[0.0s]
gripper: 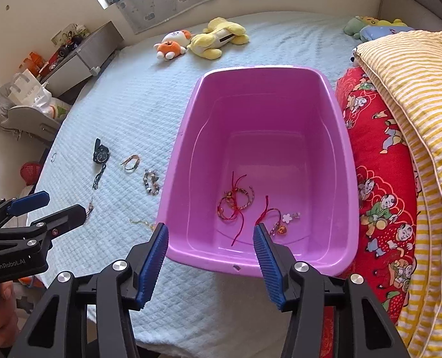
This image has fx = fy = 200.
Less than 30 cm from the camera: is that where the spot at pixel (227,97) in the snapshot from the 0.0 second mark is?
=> no
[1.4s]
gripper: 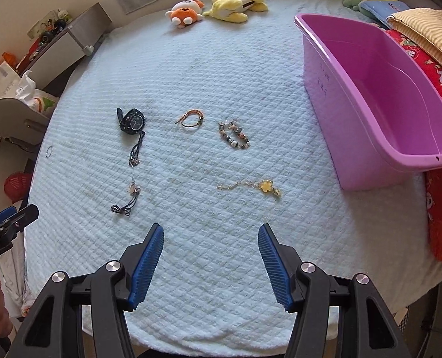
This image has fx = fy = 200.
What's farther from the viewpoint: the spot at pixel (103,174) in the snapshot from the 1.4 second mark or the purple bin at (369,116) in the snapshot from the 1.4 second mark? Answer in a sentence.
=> My answer is the spot at pixel (103,174) in the snapshot from the 1.4 second mark.
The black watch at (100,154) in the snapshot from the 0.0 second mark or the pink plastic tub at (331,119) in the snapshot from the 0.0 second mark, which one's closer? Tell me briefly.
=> The pink plastic tub, I think.
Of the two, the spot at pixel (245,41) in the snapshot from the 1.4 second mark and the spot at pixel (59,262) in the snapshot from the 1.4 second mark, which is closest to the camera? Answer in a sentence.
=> The spot at pixel (59,262) in the snapshot from the 1.4 second mark is the nearer one.
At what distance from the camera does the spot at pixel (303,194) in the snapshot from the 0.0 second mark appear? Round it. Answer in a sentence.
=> The camera is 39 cm from the spot at pixel (303,194) in the snapshot from the 0.0 second mark.
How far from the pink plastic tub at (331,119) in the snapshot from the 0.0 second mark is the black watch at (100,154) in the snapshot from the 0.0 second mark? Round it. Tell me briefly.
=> Looks like 66 cm.
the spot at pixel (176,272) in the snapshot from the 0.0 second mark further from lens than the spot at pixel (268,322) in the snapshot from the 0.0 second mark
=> yes
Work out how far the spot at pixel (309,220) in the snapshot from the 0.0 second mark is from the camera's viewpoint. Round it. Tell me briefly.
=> 36 cm from the camera.
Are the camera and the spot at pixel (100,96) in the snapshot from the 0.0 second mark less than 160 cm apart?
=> yes
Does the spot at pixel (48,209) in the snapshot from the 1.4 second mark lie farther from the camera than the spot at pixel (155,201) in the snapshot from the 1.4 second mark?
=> yes
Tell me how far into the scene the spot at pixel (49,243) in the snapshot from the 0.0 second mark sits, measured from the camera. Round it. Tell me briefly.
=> Approximately 9 cm.
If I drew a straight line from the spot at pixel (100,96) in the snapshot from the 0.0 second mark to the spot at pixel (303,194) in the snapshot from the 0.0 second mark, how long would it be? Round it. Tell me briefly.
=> The distance is about 102 cm.
